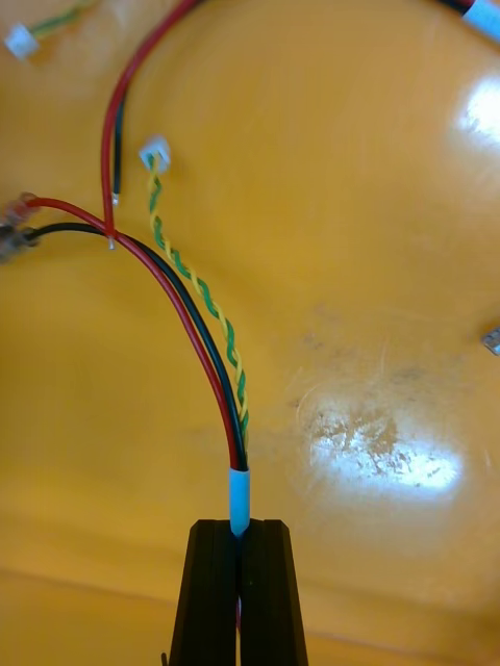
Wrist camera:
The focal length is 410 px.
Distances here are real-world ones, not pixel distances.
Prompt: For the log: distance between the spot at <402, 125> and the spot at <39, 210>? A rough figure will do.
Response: about 10 cm

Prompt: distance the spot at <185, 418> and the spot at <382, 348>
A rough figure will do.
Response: about 7 cm

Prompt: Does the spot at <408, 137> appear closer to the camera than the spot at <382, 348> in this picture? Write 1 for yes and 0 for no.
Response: 1

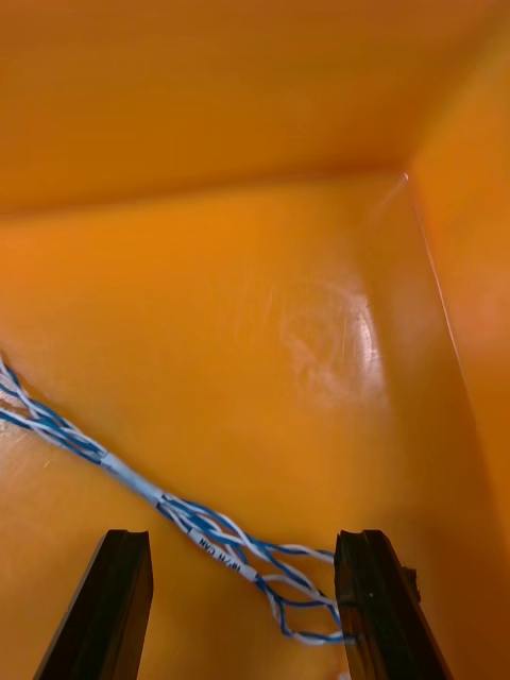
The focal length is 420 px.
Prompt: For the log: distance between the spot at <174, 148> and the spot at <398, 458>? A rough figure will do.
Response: about 11 cm

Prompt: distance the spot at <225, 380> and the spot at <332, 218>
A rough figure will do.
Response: about 6 cm

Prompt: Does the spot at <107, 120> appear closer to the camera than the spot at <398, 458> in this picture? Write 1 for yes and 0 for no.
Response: 1

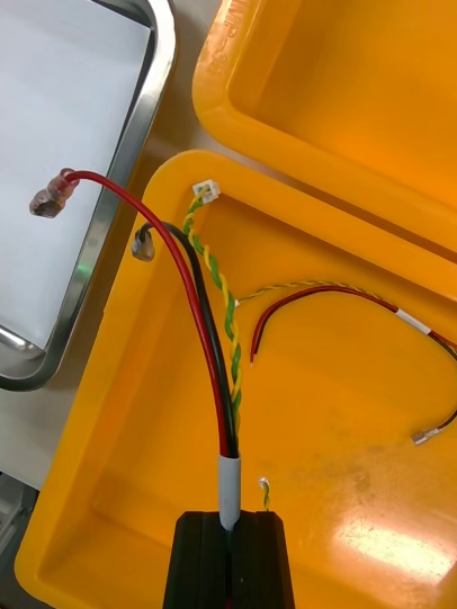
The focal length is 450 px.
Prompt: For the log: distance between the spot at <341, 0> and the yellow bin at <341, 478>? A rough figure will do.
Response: about 29 cm

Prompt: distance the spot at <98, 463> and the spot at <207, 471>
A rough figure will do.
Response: about 8 cm

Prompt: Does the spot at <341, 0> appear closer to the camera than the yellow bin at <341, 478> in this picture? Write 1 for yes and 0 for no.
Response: 1

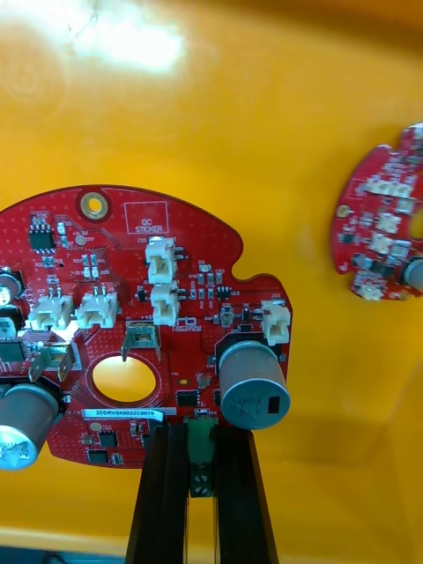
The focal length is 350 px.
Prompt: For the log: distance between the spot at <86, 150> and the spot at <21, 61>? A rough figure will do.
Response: about 5 cm

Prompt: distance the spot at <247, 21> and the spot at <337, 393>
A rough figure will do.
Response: about 22 cm

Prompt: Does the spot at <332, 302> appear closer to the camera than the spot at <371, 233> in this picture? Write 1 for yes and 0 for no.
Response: 0

